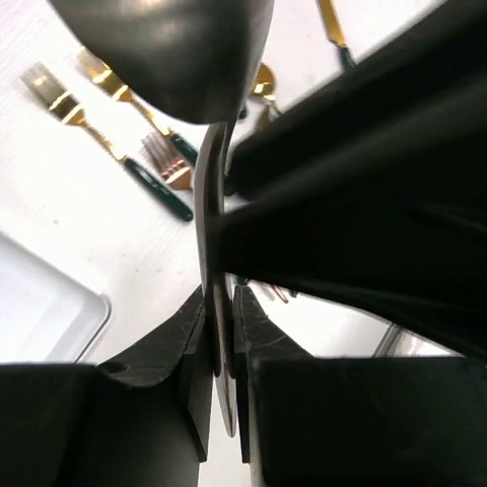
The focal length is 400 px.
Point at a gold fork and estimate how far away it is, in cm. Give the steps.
Location: (41, 81)
Endpoints: (28, 70), (179, 217)
Span in the image = sqrt((179 - 28)^2 + (217 - 70)^2) = 211 px
True span ≈ 18.6 cm
Depth = focal length * true span / span in the image = 400 * 18.6 / 211 = 35.3 cm
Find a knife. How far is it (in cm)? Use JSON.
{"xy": [334, 32], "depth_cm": 45.5}
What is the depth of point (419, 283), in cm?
6.3
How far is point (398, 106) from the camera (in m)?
0.070
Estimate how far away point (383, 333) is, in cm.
47.4
